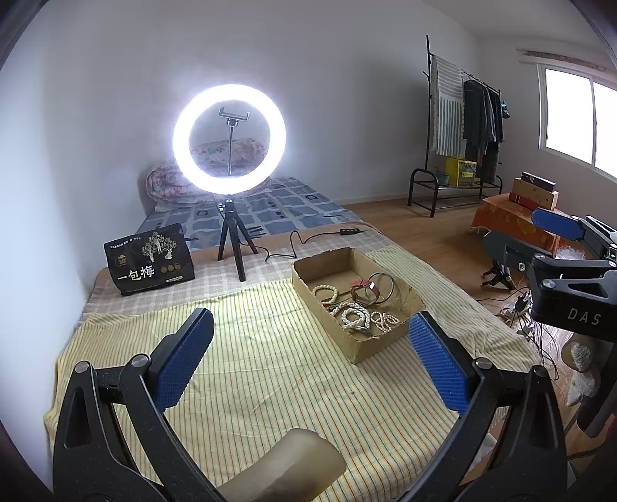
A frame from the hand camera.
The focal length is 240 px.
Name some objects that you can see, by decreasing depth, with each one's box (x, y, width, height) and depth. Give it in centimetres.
1. yellow box: [445, 157, 32, 30], 190.7 cm
2. striped towel: [431, 56, 33, 100], 164.2 cm
3. brown cardboard box: [292, 248, 133, 116], 58.6 cm
4. white ring light: [173, 84, 113, 111], 53.4 cm
5. black snack bag: [104, 223, 91, 72], 52.1 cm
6. red bracelet: [351, 279, 29, 27], 45.6 cm
7. beaded bracelet: [371, 311, 29, 22], 42.1 cm
8. beaded bracelet: [330, 302, 41, 30], 42.0 cm
9. striped towel: [45, 246, 492, 256], 34.8 cm

